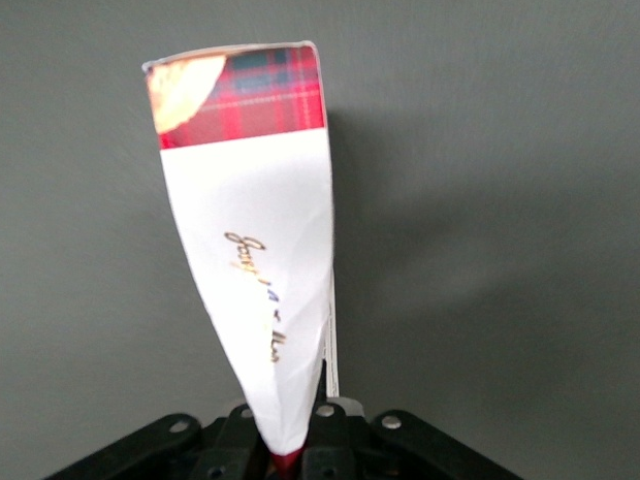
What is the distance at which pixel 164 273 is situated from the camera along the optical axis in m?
0.205

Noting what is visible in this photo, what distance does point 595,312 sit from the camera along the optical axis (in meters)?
0.191

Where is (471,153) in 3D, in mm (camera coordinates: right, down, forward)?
(70, -40, 184)

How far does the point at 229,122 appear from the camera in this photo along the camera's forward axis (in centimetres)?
8.7

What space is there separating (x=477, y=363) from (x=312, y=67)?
17.1 cm

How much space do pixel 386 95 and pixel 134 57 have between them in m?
0.119

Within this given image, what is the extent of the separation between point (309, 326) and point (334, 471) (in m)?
0.032

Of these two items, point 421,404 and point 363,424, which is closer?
point 363,424

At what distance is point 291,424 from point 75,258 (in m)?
0.164

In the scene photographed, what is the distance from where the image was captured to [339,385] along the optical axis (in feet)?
0.681

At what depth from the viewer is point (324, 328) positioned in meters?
0.099

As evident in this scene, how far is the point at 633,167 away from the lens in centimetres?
17.9

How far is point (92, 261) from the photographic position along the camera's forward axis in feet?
0.678

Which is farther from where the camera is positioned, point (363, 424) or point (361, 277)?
point (361, 277)

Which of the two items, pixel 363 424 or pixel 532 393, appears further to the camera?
pixel 532 393

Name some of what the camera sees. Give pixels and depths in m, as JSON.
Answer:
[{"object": "box", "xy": [253, 243], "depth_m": 0.092}]

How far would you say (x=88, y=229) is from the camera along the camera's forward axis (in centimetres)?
20.4

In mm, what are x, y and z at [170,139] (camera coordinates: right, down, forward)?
(-33, -22, 88)
